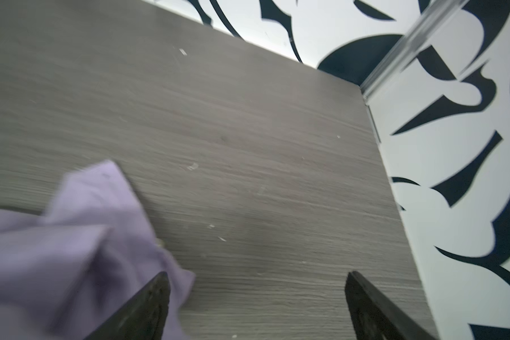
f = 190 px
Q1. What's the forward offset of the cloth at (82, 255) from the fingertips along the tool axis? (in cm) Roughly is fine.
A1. 2 centimeters

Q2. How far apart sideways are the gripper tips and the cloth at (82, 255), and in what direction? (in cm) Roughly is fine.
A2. 11 centimeters to the left

